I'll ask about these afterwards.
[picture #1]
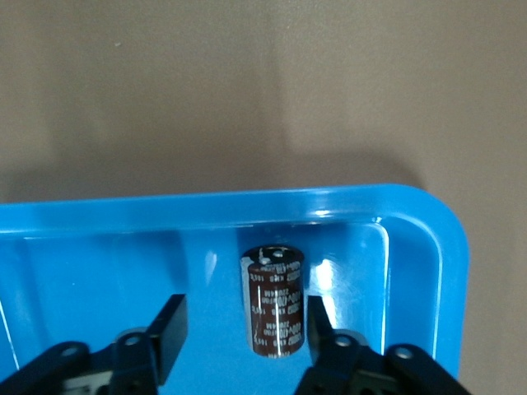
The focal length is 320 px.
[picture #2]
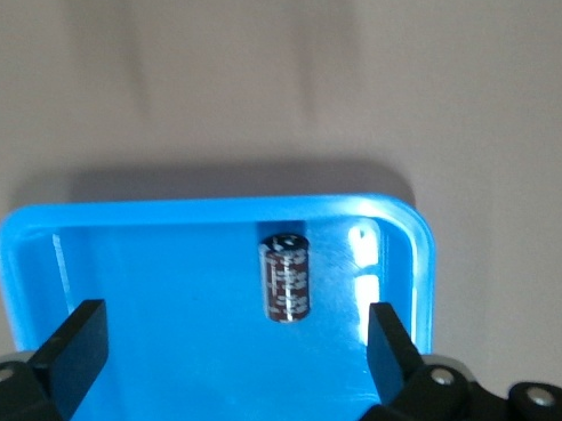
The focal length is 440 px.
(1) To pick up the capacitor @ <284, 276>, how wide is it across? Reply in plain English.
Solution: Around 2.8 centimeters, I'd say.
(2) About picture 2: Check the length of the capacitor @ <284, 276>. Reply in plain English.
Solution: I'd put the capacitor @ <284, 276> at 5.2 centimeters.
